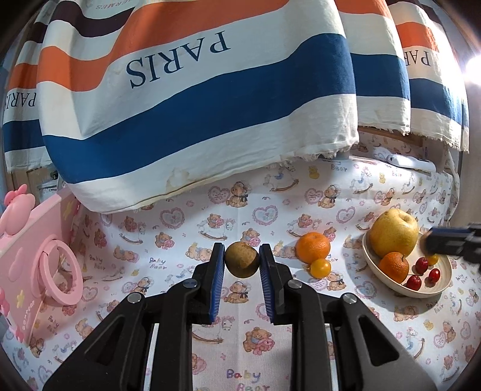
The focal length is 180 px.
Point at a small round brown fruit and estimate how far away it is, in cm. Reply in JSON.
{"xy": [241, 258], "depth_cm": 10.9}
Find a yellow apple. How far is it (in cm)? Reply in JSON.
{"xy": [394, 230], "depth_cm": 19.6}
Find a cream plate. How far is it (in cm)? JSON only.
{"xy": [366, 247], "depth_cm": 24.0}
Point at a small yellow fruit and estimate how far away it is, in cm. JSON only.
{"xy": [321, 266], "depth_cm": 21.4}
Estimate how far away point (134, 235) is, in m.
0.25
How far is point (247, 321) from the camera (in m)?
0.17
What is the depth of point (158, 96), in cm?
16.8
